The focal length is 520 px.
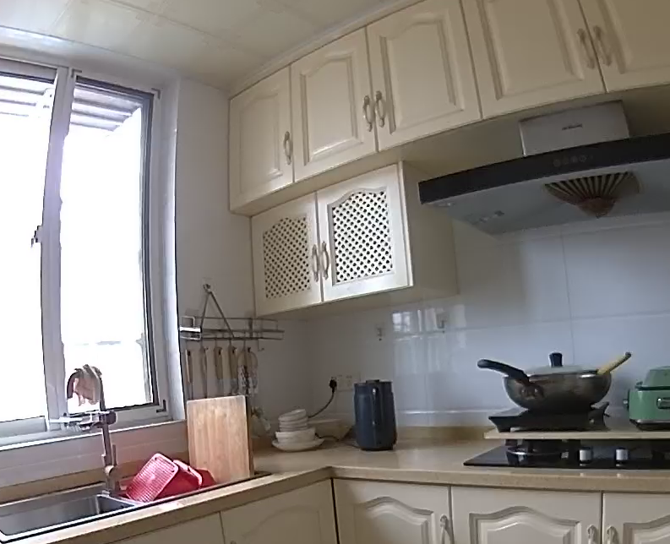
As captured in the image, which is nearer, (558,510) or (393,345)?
(558,510)

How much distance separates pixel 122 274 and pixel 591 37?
1792mm

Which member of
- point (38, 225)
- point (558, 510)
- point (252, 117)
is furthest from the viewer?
point (252, 117)

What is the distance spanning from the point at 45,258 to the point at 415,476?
1.42m

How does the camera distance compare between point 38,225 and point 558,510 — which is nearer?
point 558,510

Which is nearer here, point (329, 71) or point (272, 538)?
point (272, 538)

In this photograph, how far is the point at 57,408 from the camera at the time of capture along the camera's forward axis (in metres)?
1.56

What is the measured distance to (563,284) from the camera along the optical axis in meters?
1.81

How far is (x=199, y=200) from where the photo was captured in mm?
2136

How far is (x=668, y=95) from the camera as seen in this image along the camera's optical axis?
4.363 feet

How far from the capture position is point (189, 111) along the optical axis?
2.19 metres

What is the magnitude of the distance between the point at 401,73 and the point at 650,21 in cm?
89.0

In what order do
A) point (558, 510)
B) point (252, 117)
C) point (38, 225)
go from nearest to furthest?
point (558, 510)
point (38, 225)
point (252, 117)

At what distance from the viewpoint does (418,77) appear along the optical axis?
182.6 centimetres

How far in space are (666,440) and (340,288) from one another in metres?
1.26

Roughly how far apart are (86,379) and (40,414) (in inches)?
8.94

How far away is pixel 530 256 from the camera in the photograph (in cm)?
190.6

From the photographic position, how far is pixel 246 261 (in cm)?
224.7

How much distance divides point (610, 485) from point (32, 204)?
203.9 centimetres

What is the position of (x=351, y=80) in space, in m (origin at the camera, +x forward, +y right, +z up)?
(2.032, 0.051, 0.769)

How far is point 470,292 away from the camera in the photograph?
2.04 meters

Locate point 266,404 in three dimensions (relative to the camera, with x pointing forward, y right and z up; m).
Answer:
(2.131, -0.284, -0.534)

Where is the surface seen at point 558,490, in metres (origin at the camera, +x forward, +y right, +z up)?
(1.203, 0.580, -0.539)
